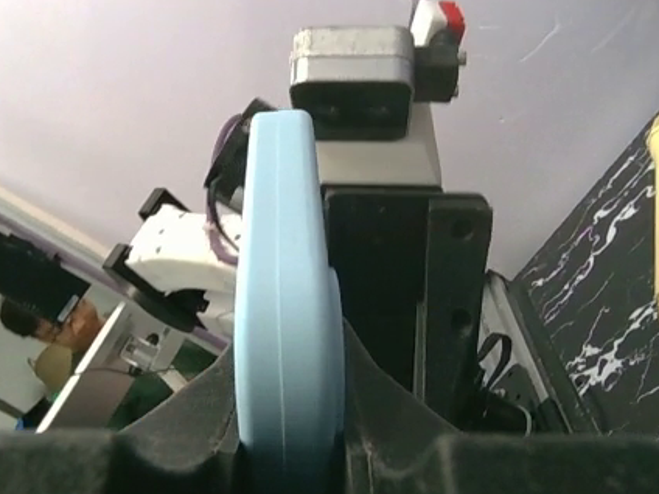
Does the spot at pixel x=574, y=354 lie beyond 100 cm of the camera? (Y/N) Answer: N
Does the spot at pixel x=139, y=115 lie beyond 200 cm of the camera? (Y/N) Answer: N
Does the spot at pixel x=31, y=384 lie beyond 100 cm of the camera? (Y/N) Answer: Y
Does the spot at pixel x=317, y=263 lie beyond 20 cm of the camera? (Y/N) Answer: N
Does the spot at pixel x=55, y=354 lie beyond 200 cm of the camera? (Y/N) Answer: Y
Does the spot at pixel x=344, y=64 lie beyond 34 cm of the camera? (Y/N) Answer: N
